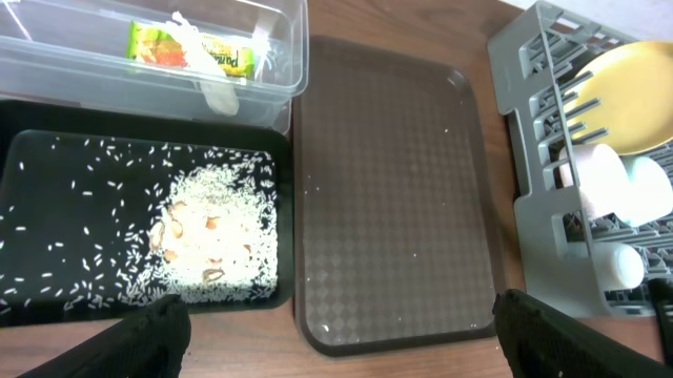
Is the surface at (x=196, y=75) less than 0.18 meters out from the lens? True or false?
False
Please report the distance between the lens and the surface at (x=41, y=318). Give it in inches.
Maybe 11.2 inches.
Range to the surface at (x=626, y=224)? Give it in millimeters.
The surface at (x=626, y=224) sits about 550 millimeters away.
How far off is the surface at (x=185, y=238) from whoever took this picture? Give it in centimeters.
Around 34.1 centimeters.
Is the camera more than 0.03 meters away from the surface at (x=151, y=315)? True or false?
True
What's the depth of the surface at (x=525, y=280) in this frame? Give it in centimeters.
I'd estimate 49.8 centimeters.
